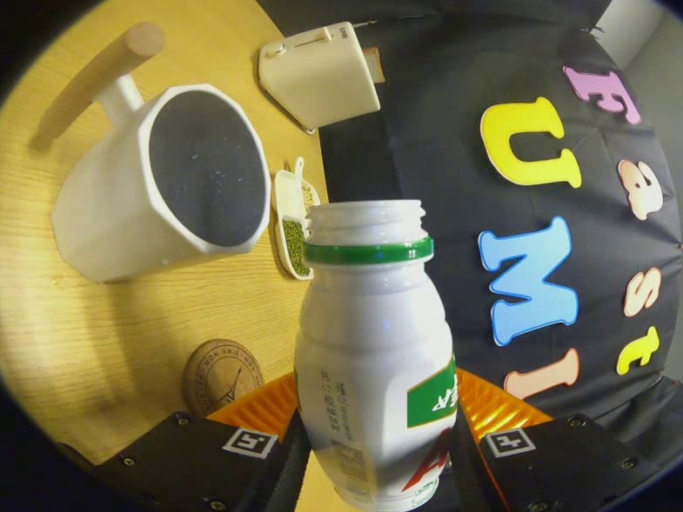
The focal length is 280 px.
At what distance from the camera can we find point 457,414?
8.6 centimetres

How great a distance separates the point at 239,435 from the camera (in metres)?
0.07

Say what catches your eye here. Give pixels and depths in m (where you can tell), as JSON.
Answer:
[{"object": "white plastic bottle", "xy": [374, 349], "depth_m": 0.072}, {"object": "round cork coaster", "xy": [223, 375], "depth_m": 0.164}, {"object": "white faceted cup", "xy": [163, 182]}, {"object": "wooden handle", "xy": [98, 80]}, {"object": "wooden table", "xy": [45, 305]}]

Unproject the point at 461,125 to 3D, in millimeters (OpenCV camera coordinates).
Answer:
(299, -393, 621)

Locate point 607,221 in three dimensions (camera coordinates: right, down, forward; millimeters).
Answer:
(741, -116, 536)

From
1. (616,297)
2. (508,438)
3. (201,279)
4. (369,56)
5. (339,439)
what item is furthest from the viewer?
(616,297)

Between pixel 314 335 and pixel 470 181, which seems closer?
pixel 314 335

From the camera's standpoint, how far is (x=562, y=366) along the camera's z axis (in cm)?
57.4

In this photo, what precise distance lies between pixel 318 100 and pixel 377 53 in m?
0.14

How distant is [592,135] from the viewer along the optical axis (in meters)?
0.53

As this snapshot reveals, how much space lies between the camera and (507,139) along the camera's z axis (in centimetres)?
59.6

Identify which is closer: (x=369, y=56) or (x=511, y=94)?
(x=369, y=56)

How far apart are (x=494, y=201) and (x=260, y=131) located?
1.826 feet

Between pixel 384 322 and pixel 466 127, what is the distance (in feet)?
2.44

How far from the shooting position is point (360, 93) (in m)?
0.40

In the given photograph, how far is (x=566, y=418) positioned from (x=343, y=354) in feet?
0.26

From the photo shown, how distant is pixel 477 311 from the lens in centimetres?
62.7

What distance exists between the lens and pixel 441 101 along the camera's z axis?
24.73 inches
